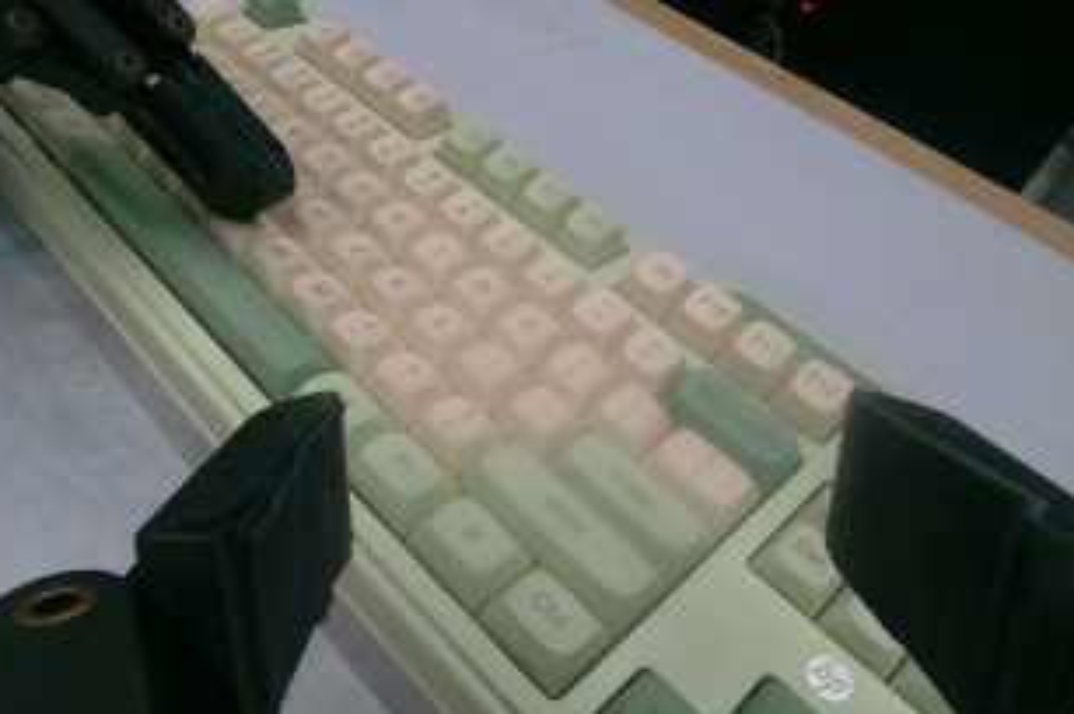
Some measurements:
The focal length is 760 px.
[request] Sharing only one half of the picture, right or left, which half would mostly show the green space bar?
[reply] left
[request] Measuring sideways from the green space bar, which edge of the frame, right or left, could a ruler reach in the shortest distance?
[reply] left
